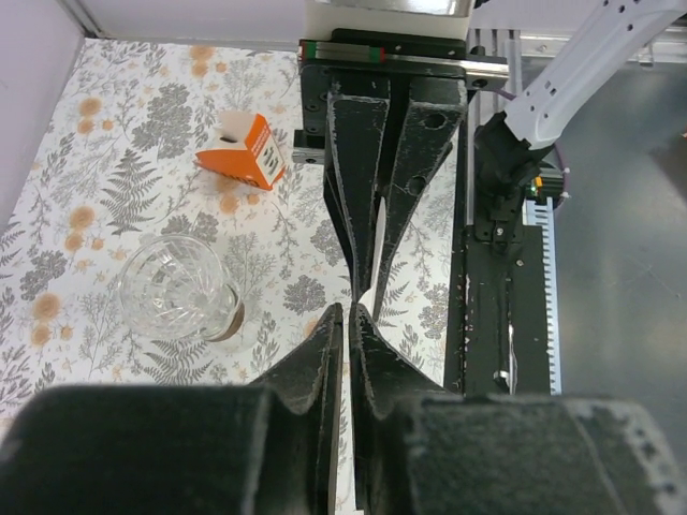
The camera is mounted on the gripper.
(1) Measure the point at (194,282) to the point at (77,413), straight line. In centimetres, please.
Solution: about 43.4 cm
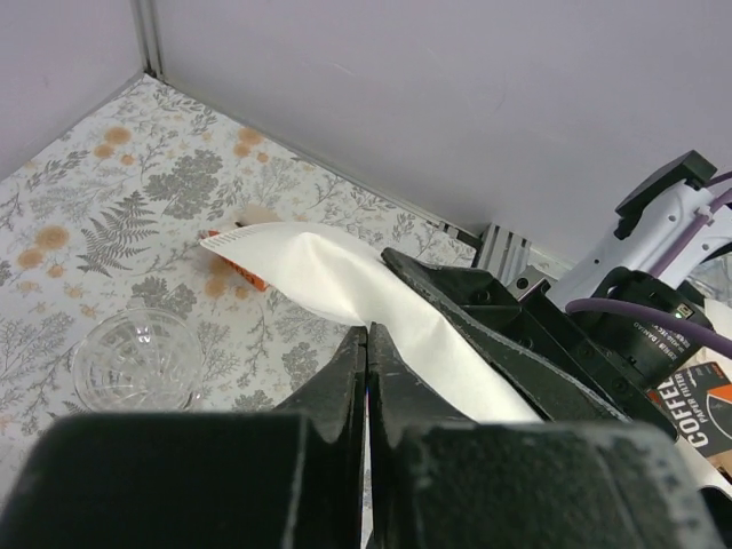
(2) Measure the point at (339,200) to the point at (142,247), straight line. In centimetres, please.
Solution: about 33.2 cm
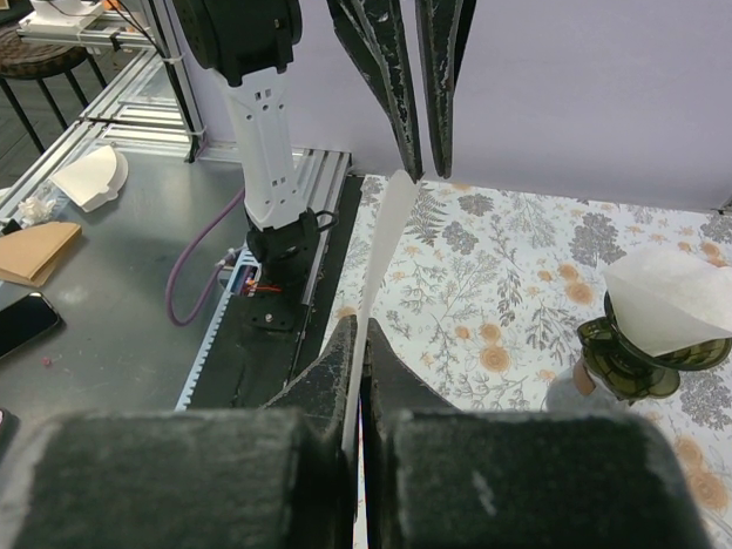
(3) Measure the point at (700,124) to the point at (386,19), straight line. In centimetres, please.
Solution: about 83.0 cm
